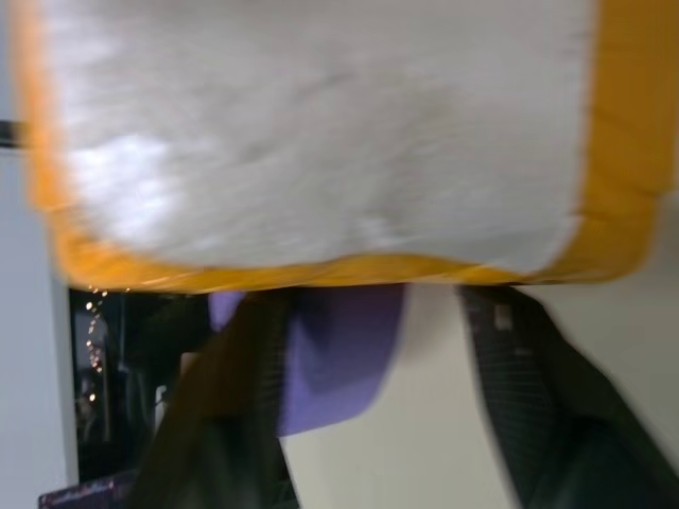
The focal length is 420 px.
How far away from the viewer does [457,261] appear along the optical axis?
6.5cm

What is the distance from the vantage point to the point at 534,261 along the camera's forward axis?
6.6 centimetres

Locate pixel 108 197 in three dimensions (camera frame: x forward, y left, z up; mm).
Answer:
(60, 33, 8)

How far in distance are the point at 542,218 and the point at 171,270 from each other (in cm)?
5.6

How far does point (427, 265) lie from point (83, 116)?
54 mm

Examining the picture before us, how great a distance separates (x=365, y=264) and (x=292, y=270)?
11 mm

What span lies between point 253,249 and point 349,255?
0.046 feet

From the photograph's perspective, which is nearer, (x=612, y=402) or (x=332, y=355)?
(x=612, y=402)

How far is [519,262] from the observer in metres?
0.066

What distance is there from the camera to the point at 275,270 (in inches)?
2.54

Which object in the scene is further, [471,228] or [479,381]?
[479,381]

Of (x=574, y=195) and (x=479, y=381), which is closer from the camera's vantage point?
(x=574, y=195)

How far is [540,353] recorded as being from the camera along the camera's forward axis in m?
0.066

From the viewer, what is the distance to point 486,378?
0.081 m

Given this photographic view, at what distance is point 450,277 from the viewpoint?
0.067 m

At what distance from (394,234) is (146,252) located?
37mm

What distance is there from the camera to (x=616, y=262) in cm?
6.9

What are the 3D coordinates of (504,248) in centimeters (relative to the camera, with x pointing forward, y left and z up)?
(6.4, -2.5, 0.1)

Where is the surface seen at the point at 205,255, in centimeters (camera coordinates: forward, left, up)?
(6.2, 2.0, 0.0)

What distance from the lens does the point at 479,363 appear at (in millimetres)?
84
